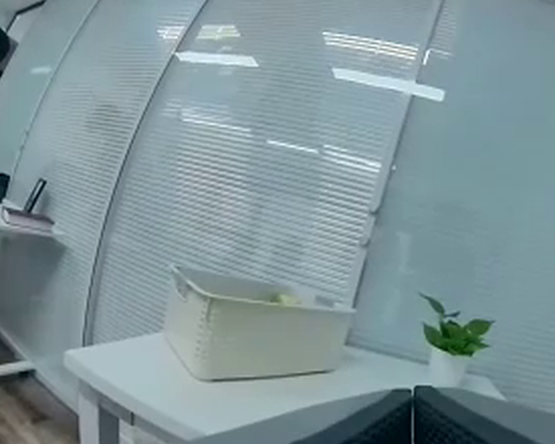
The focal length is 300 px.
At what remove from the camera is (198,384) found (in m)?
0.46

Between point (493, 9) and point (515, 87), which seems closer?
point (515, 87)

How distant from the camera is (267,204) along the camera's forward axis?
106.6 cm

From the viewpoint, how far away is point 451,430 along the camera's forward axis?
0.217 feet

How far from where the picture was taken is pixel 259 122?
1.14 m

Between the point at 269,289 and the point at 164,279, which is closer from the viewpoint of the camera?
the point at 269,289

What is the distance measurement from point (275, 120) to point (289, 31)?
417mm

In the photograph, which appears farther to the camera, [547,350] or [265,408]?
[547,350]

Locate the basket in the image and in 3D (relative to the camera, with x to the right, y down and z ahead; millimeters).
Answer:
[263, 325], at (-30, 173, 520)

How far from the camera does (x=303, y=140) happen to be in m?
1.06

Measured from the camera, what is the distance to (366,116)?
0.99 metres

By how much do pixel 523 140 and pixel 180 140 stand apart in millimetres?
1269

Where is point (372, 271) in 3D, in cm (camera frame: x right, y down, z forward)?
(28.0, 15.1, 89.6)

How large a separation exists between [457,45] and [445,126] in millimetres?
368

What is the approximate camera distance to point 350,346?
87.9 cm

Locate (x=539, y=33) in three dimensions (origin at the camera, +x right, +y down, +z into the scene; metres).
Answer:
(0.944, -0.821, 0.811)

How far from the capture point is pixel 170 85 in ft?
4.46

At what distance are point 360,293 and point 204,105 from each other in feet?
3.06
